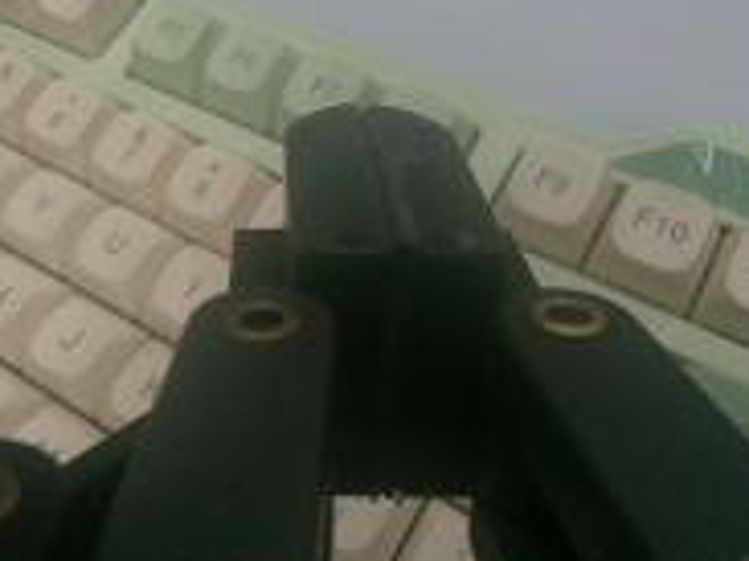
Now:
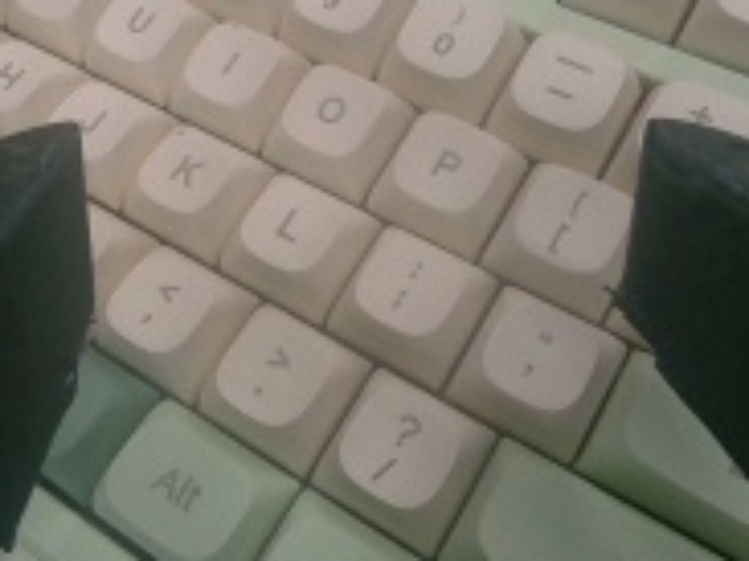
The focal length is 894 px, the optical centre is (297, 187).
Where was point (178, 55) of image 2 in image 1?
[147, 277]
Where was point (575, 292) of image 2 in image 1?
hidden
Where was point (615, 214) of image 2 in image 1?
hidden
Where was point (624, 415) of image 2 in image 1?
out of view
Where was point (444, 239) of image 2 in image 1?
hidden
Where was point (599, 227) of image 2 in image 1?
hidden
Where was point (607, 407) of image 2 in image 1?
out of view
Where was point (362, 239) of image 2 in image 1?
hidden
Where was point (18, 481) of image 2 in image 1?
on the gripper
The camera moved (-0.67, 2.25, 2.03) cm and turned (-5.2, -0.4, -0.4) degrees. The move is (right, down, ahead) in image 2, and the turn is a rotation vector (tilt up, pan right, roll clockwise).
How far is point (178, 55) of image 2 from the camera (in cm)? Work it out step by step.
In image 1: (147, 277)
Lens distortion: small
Without the rotation = (147, 277) rotated by (5.2, 0.4, 0.4) degrees = (154, 194)
Shift in y = 194 - 55 = 139 px
Pixels from centre = 194 - 187 = 7 px
Depth = (focal length · move down - pixels from centre · move ahead) / shift = (894 · 2.25 - 7 · 2.03) / 139 = (2011.5 - 14.21) / 139 = 1997.29 / 139 = 14.4 cm
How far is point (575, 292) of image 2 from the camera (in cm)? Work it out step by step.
In image 1: hidden, so can't triangulate
Depth ≈ 11.8 cm
